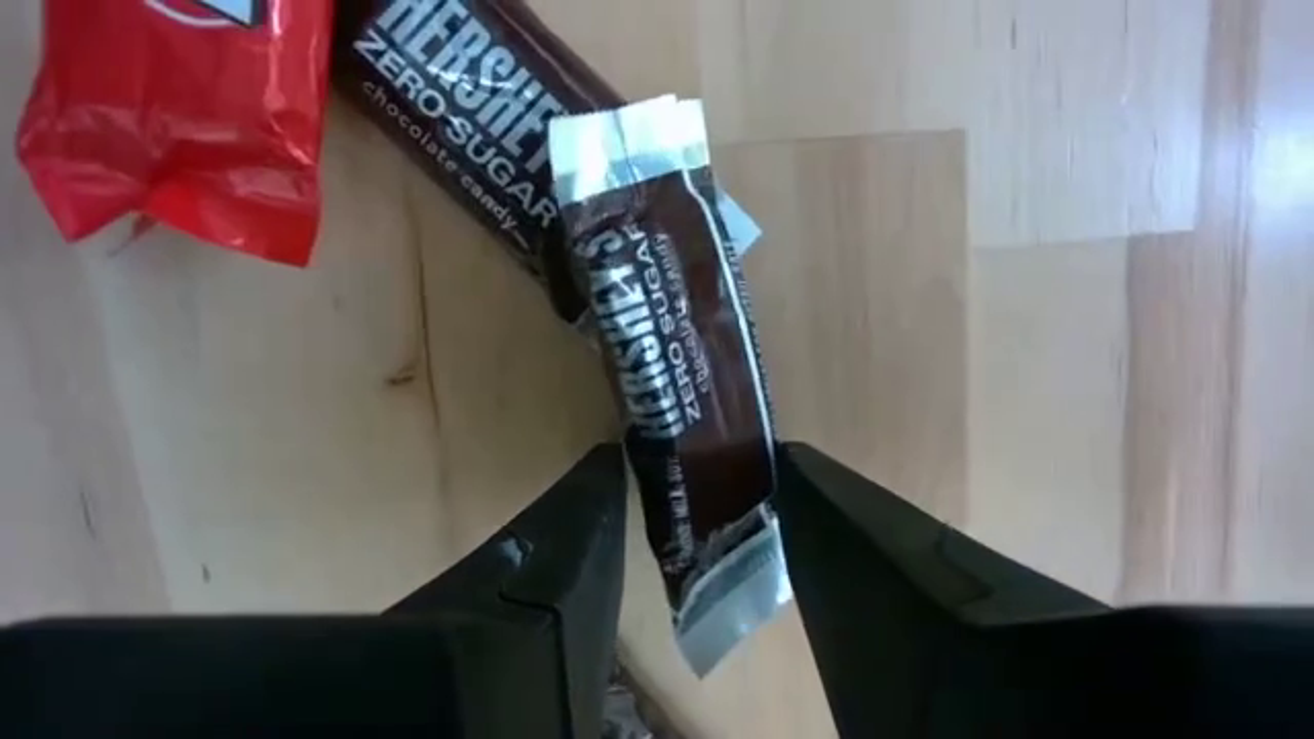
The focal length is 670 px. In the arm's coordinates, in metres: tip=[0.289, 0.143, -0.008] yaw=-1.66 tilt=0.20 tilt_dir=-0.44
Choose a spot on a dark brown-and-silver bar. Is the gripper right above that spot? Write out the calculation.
Dark brown-and-silver bar: at (662, 380)
Where the gripper would land: (717, 479)
Gap right in the image ≈ -0.010 m
Gap up in the image ≈ 0.019 m
Image right, in the arm's axes = (cos(yaw), sin(yaw)) = (cos(-1.66), sin(-1.66)) = (-0.089, -0.996)
Image up, in the arm's axes = (-sin(yaw), cos(yaw)) = (0.996, -0.089)
Move = gap right × image right + gap up × image up = -0.010 × (-0.089, -0.996) + 0.019 × (0.996, -0.089) = (0.020, 0.008) m
Target = tip + move = (0.289, 0.143) + (0.020, 0.008) = (0.309, 0.151) m
Distance to move = √(0.020² + 0.008²) = 0.022 m
Lined up (within 0.02 m)? 0.022 ≥ 0.02, so no
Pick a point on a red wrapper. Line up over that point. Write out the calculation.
Red wrapper: at (185, 103)
Where the gripper would land: (717, 479)
Gap right in the image ≈ -0.065 m
Gap up in the image ≈ 0.052 m
Image right, in the arm's axes = (cos(yaw), sin(yaw)) = (cos(-1.66), sin(-1.66)) = (-0.089, -0.996)
Image up, in the arm's axes = (-sin(yaw), cos(yaw)) = (0.996, -0.089)
Move = gap right × image right + gap up × image up = -0.065 × (-0.089, -0.996) + 0.052 × (0.996, -0.089) = (0.058, 0.060) m
Target = tip + move = (0.289, 0.143) + (0.058, 0.060) = (0.347, 0.203) m
Distance to move = √(0.058² + 0.060²) = 0.083 m
Already lined up (within 0.02 m)? 0.083 ≥ 0.02, so no
